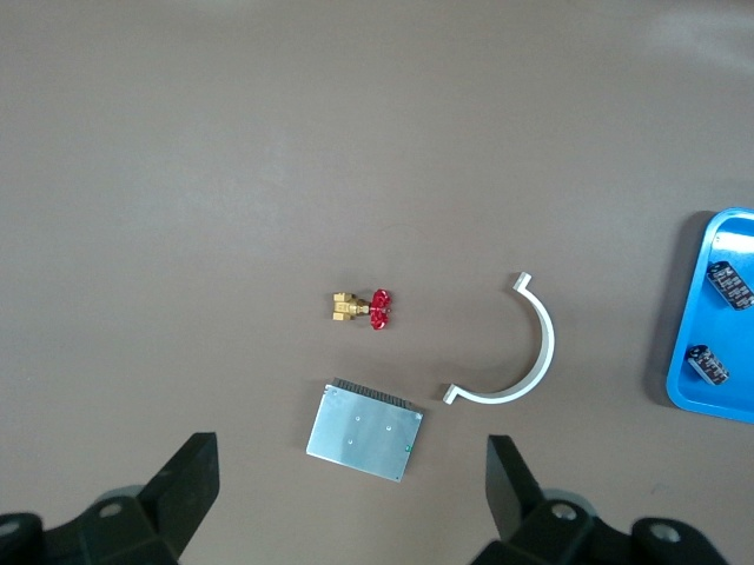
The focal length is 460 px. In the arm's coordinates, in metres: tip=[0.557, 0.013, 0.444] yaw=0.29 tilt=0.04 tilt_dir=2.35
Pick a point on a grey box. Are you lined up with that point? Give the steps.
Grey box: pixel (365, 429)
Going straight down, the gripper lands at: (379, 320)
Gap right in the picture ≈ -0.022 m
Gap up in the picture ≈ -0.141 m
Picture right, in the arm's axes = (cos(yaw), sin(yaw)) = (cos(0.29), sin(0.29)) = (0.958, 0.286)
Picture up, in the arm's axes = (-sin(yaw), cos(yaw)) = (-0.286, 0.958)
Move = gap right × picture right + gap up × picture up = -0.022 × (0.958, 0.286) + (-0.141) × (-0.286, 0.958) = (0.019, -0.141) m
Target = tip + move = (0.557, 0.013) + (0.019, -0.141) = (0.576, -0.128) m
Length of the move = √(0.019² + (-0.141)²) = 0.142 m
Lined up (within 0.02 m)? 0.142 ≥ 0.02, so no
